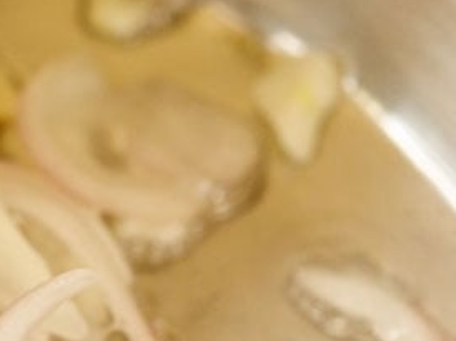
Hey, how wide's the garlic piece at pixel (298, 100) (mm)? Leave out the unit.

12

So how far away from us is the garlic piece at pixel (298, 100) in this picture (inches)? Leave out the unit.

12.2

